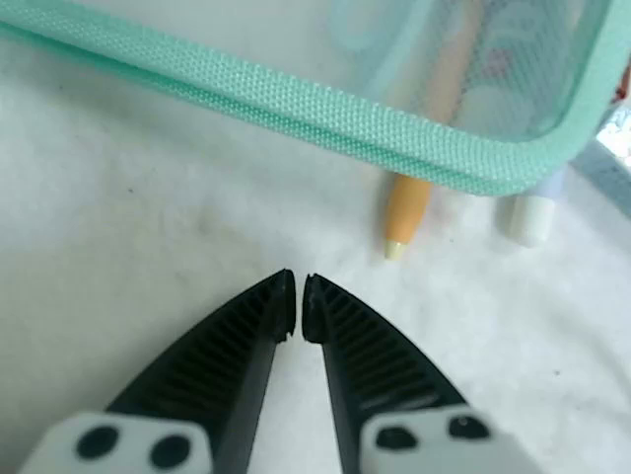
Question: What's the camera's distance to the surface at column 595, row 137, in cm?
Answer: 13.7cm

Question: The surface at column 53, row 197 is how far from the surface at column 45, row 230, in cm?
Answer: 1.0cm

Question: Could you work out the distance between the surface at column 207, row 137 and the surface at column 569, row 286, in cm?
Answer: 12.5cm

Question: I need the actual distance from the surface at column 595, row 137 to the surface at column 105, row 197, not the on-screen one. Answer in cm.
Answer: 15.2cm

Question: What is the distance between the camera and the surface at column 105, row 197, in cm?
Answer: 13.8cm

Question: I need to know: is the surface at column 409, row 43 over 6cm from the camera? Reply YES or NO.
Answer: YES

